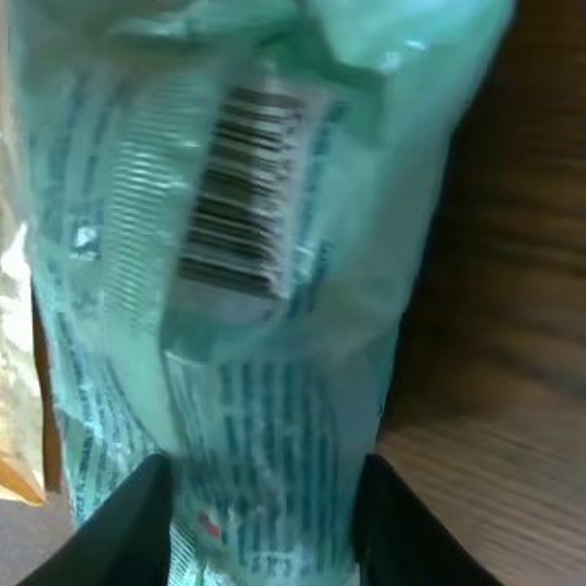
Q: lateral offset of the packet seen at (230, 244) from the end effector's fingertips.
0.3 cm left
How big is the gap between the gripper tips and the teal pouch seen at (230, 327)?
About 3.8 cm
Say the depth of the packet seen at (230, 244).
About 6.9 cm
